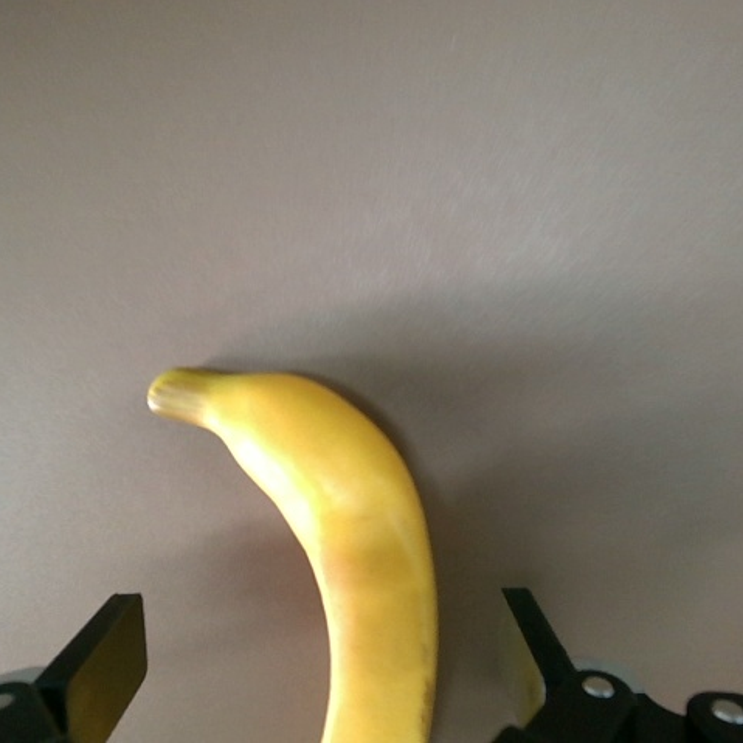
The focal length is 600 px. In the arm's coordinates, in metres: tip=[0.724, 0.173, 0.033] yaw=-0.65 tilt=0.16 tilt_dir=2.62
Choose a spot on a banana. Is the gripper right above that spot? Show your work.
Banana: at (345, 542)
Spot straight below the gripper: (335, 583)
Gap right in the image ≈ 0.003 m
Gap up in the image ≈ 0.012 m
Image right, in the arm's axes = (cos(yaw), sin(yaw)) = (cos(-0.65), sin(-0.65)) = (0.796, -0.605)
Image up, in the arm's axes = (-sin(yaw), cos(yaw)) = (0.605, 0.796)
Move = gap right * image right + gap up * image up = 0.003 * (0.796, -0.605) + 0.012 * (0.605, 0.796) = (0.010, 0.008) m
Target = tip + move = (0.724, 0.173) + (0.010, 0.008) = (0.734, 0.181) m
Distance to move = sqrt(0.010^2 + 0.008^2) = 0.013 m
Lined up (within 0.02 m)? 0.013 < 0.02, so yes
